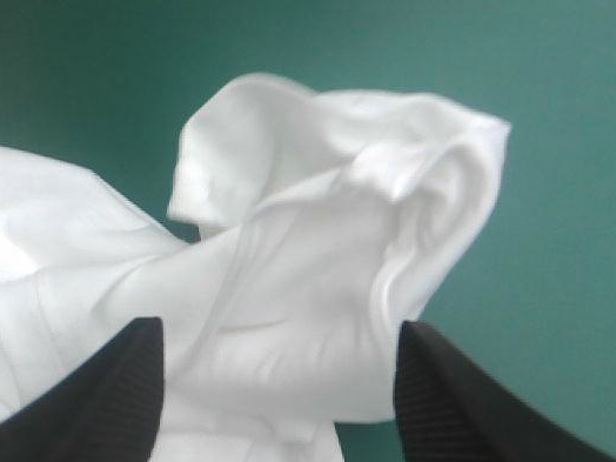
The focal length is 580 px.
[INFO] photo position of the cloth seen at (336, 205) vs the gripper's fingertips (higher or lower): Higher
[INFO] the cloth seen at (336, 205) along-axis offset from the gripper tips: 4.1 in
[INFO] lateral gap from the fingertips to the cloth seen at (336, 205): Right by 0.9 in
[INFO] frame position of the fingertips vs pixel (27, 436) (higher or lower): Higher
